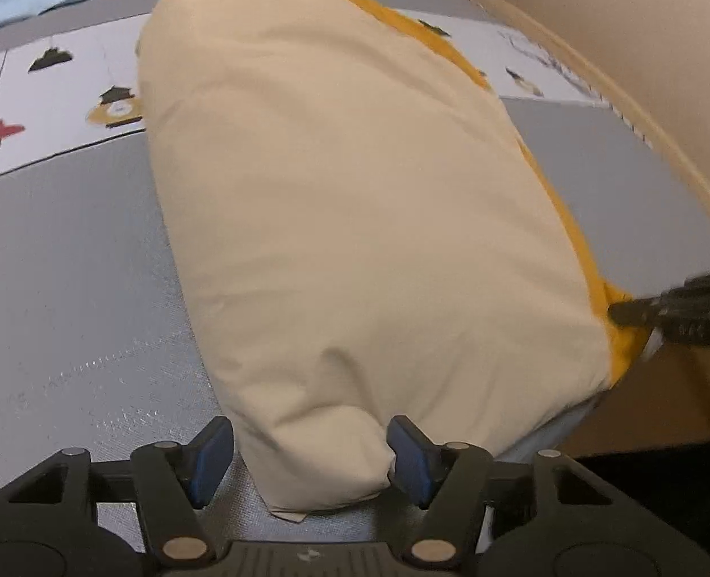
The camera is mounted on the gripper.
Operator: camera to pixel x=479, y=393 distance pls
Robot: About 0.176 meters
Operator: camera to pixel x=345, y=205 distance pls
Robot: About 0.181 meters
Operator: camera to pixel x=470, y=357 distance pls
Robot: About 0.177 meters
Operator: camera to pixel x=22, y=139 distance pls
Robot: About 0.232 meters
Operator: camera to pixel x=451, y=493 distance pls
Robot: About 0.078 meters
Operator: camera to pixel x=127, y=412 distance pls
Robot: About 0.153 meters
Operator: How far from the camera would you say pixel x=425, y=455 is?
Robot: About 0.107 meters
